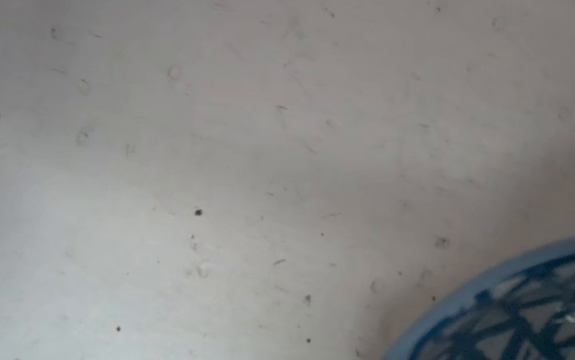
**what depth is the surface at column 341, row 187 at**
128 millimetres

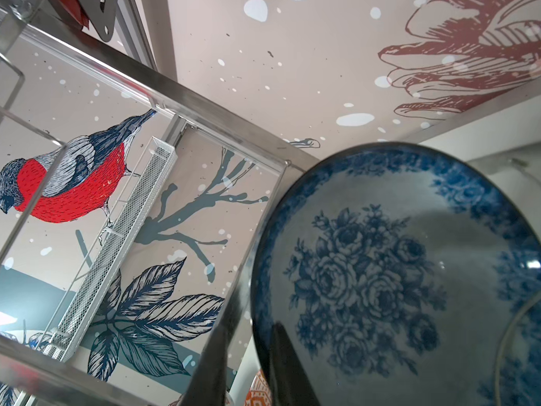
**what depth is the surface at column 194, row 224 at**
625 millimetres

